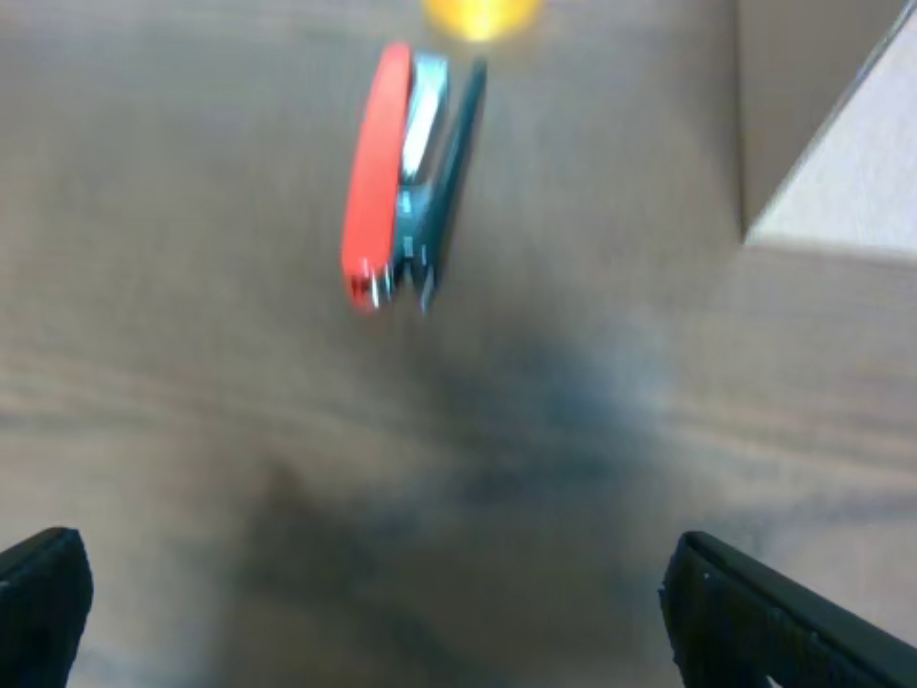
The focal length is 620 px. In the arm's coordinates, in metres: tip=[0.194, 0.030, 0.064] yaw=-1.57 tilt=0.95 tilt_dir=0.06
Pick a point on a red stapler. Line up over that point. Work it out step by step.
Red stapler: pixel (402, 182)
Spot straight below the gripper: (392, 610)
Error right in the image ≈ 0.005 m
Error up in the image ≈ 0.126 m
Image right, in the arm's axes = (cos(yaw), sin(yaw)) = (cos(-1.57), sin(-1.57)) = (0.001, -1.000)
Image up, in the arm's axes = (-sin(yaw), cos(yaw)) = (1.000, 0.001)
Move = error right * image right + error up * image up = 0.005 * (0.001, -1.000) + 0.126 * (1.000, 0.001) = (0.126, -0.005) m
Goal = tip + move = (0.194, 0.030) + (0.126, -0.005) = (0.320, 0.025) m
Length of the move = sqrt(0.126^2 + (-0.005)^2) = 0.126 m
Lined up before moving (within 0.02 m)? 0.126 >= 0.02, so no
